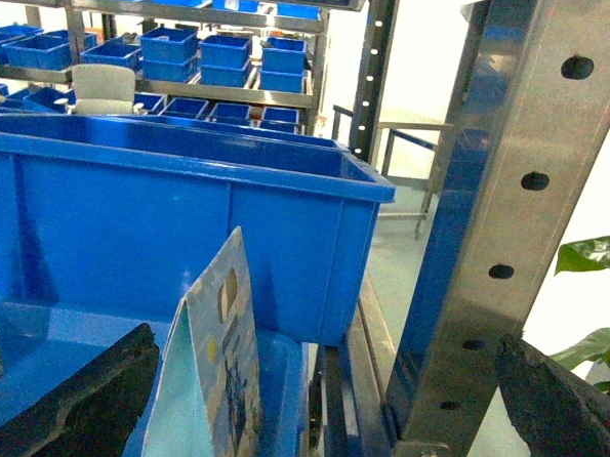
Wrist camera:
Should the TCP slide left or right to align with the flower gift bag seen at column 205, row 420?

Left

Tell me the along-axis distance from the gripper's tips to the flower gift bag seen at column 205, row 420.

0.04 m

